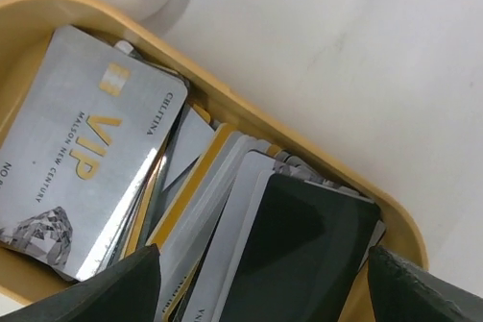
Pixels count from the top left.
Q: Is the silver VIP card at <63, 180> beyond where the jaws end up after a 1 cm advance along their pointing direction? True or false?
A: true
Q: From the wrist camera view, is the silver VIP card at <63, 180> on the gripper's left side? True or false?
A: true
